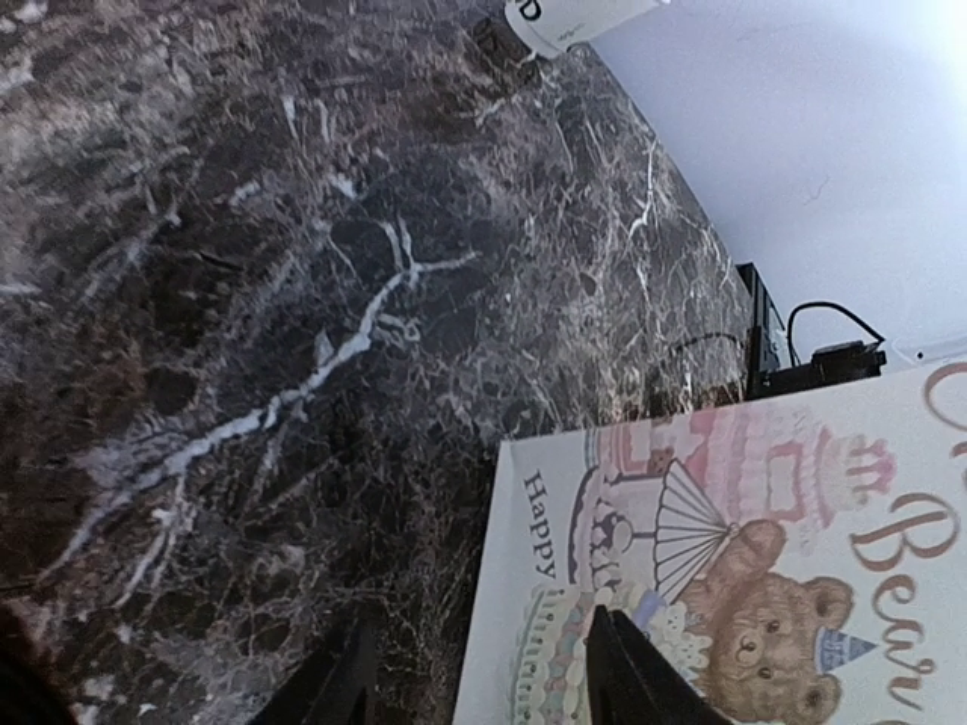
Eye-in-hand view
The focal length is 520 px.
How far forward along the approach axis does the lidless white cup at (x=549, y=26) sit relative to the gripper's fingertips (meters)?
About 0.348 m.
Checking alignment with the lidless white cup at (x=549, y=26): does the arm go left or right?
Right.
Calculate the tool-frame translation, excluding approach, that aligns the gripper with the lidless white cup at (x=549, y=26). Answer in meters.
Right by 0.055 m, up by 0.187 m.
